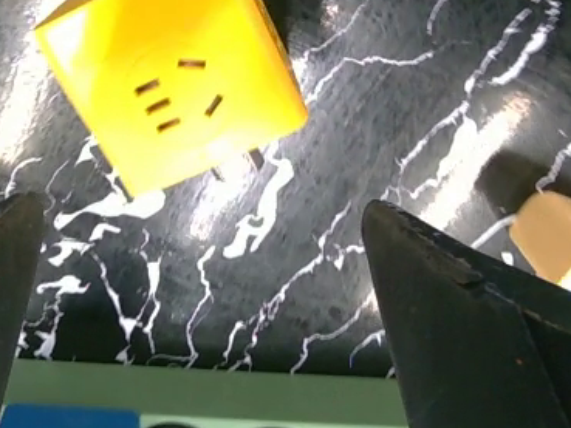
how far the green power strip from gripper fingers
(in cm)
It's 17.2 cm.

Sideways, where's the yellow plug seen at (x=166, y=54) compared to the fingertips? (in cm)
Something like 1.0 cm left.

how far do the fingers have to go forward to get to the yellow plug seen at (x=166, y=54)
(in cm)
Still 3.9 cm.

